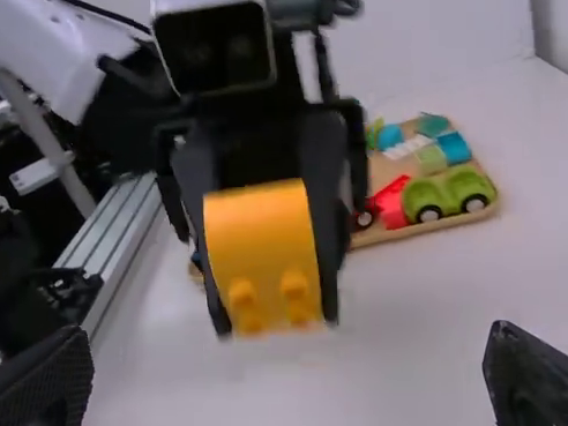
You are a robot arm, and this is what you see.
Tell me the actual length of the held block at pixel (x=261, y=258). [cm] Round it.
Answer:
5 cm
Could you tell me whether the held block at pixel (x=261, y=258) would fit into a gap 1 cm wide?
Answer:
no
